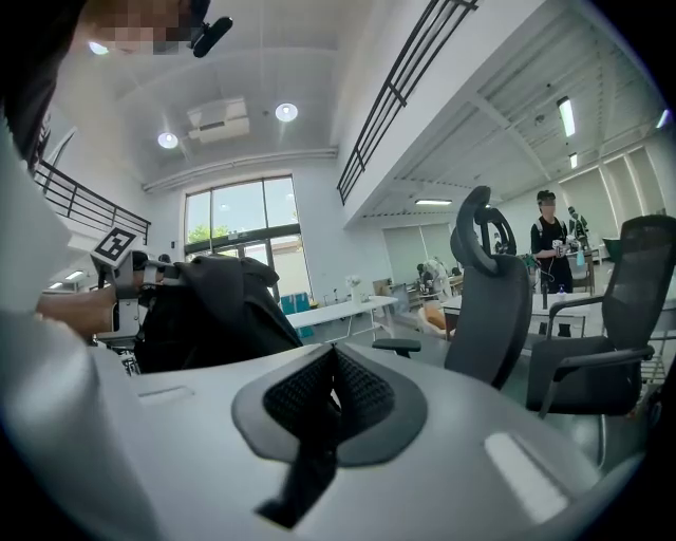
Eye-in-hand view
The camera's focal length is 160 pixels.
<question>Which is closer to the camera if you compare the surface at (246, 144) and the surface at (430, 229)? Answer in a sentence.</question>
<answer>When the surface at (246, 144) and the surface at (430, 229) are compared by distance to the camera, the closer is the surface at (246, 144).</answer>
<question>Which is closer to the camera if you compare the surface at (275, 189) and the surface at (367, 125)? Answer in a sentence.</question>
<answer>When the surface at (275, 189) and the surface at (367, 125) are compared by distance to the camera, the closer is the surface at (367, 125).</answer>
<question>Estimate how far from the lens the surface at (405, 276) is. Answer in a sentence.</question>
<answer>Measured from the camera, the surface at (405, 276) is 4.4 m away.</answer>
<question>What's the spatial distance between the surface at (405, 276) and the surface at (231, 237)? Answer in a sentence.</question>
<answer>The estimated distance from the surface at (231, 237) to the surface at (405, 276) is 5.0 m.</answer>
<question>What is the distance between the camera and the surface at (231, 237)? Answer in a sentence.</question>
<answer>Relative to the camera, the surface at (231, 237) sits at a depth of 3.9 m.</answer>
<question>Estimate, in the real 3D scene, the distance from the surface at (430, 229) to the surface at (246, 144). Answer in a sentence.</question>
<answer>The straight-line distance between the surface at (430, 229) and the surface at (246, 144) is 6.0 m.</answer>
